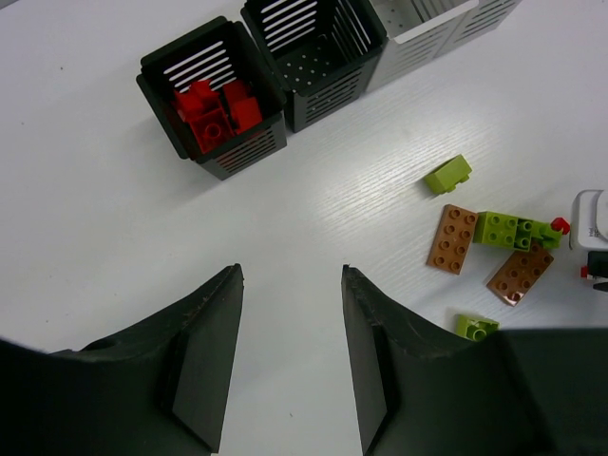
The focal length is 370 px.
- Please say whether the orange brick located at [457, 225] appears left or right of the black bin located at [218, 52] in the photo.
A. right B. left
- A.
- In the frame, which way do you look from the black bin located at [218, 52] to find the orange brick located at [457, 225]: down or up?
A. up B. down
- B.
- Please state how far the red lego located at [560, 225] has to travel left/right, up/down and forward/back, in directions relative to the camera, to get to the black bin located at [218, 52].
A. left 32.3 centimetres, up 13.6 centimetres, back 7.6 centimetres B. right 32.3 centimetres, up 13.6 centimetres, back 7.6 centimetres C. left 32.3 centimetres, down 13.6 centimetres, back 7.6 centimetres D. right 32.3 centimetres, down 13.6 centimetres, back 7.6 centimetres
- A.
